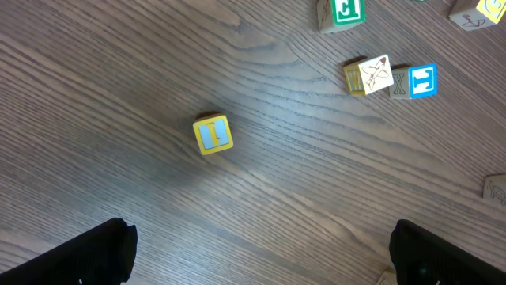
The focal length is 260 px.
1. will need to grip the yellow-faced cube seen at (x=211, y=129), how wide is it
(A) 7 cm
(B) 5 cm
(C) 3 cm
(D) 11 cm
C
2. what is distance of the pale wooden cube seen at (x=341, y=13) to the camera
(A) 22 cm
(B) 15 cm
A
